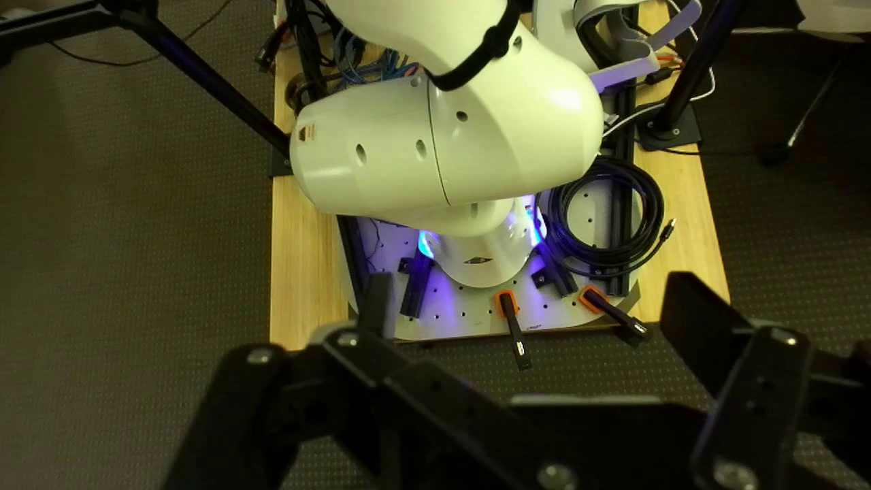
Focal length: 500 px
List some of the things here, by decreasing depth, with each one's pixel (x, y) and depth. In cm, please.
blue cable bundle: [388, 66], 84.3 cm
perforated metal plate: [450, 309], 75.7 cm
black metal stand: [674, 124], 75.7 cm
black metal stand: [418, 268], 75.2 cm
black orange clamp: [507, 305], 72.0 cm
black metal stand: [563, 282], 71.3 cm
coiled black cable: [625, 258], 69.3 cm
black orange clamp: [631, 330], 67.6 cm
black metal stand: [64, 22], 49.6 cm

